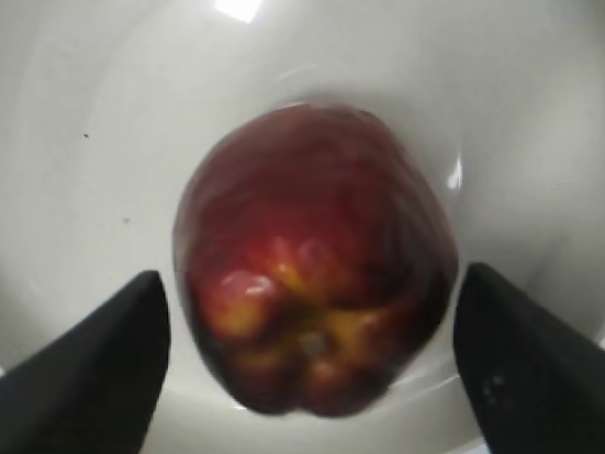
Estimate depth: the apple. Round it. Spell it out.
Four inches.

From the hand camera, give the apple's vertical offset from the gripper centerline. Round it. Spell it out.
Up: one inch.

